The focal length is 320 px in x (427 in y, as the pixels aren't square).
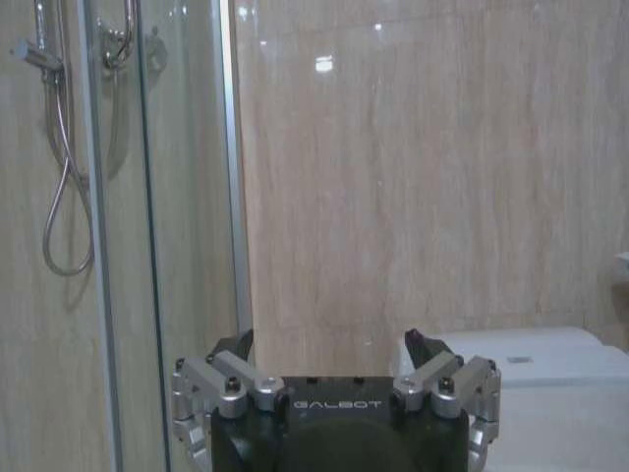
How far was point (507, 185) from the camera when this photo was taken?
2.677ft

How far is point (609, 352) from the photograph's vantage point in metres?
0.596

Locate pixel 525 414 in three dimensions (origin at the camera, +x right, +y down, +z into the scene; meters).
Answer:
(0.335, 0.208, 0.508)

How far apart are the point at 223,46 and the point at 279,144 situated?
0.772 feet

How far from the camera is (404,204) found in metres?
0.856

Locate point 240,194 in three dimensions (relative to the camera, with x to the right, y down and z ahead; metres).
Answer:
(-0.203, -0.094, 0.854)

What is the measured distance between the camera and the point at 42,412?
0.954 m

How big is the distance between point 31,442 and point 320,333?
904 mm

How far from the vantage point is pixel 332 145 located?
88.6 centimetres

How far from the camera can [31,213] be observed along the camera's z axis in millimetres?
933

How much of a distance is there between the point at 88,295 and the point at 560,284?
1.275m

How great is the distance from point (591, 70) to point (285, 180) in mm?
815

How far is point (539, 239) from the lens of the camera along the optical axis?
2.617ft

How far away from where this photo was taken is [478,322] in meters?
0.819

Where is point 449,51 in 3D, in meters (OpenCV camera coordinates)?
(0.357, -0.381, 0.851)

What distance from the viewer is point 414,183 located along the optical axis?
0.853 m

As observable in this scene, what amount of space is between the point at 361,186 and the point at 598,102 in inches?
24.01

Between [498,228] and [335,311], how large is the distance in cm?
45.3

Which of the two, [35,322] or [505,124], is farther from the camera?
[35,322]

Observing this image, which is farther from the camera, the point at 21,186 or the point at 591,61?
the point at 21,186
